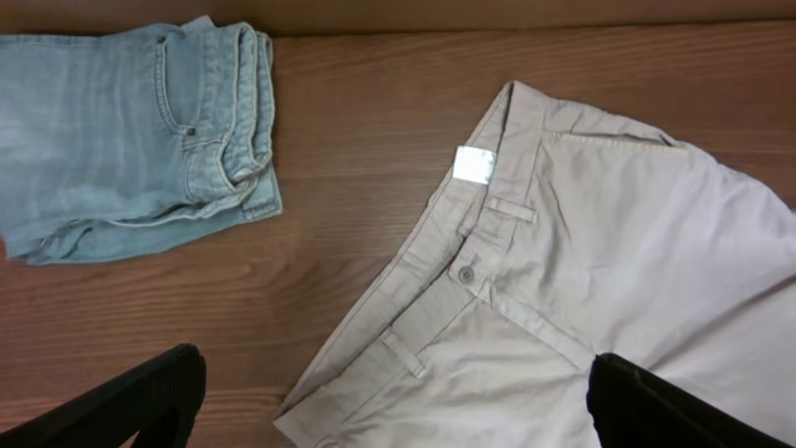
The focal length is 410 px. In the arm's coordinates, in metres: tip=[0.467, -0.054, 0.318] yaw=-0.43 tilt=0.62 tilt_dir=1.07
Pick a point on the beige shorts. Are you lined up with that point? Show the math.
Beige shorts: at (617, 249)
Going straight down, the gripper lands at: (382, 309)
Offset right in the image ≈ 0.252 m
Offset up in the image ≈ 0.066 m
Image right, in the arm's axes = (cos(yaw), sin(yaw)) = (cos(-0.43), sin(-0.43)) = (0.909, -0.417)
Image up, in the arm's axes = (-sin(yaw), cos(yaw)) = (0.417, 0.909)
Move = offset right × image right + offset up × image up = 0.252 × (0.909, -0.417) + 0.066 × (0.417, 0.909) = (0.257, -0.045) m
Goal = tip + move = (0.467, -0.054) + (0.257, -0.045) = (0.724, -0.099) m
Distance to move = √(0.257² + (-0.045)²) = 0.261 m
Lined up (within 0.02 m)? 0.261 ≥ 0.02, so no
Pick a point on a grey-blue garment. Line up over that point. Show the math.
Grey-blue garment: at (137, 107)
Going straight down, the gripper lands at: (382, 309)
Offset right in the image ≈ -0.249 m
Offset up in the image ≈ 0.196 m
Image right, in the arm's axes = (cos(yaw), sin(yaw)) = (cos(-0.43), sin(-0.43)) = (0.909, -0.417)
Image up, in the arm's axes = (-sin(yaw), cos(yaw)) = (0.417, 0.909)
Move = offset right × image right + offset up × image up = -0.249 × (0.909, -0.417) + 0.196 × (0.417, 0.909) = (-0.145, 0.282) m
Goal = tip + move = (0.467, -0.054) + (-0.145, 0.282) = (0.322, 0.228) m
Distance to move = √((-0.145)² + 0.282²) = 0.317 m
Lined up to begin with (within 0.02 m)? 0.317 ≥ 0.02, so no
